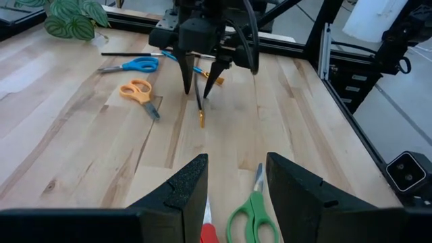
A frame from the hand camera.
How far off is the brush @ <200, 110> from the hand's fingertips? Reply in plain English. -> I estimate 10.8 inches.
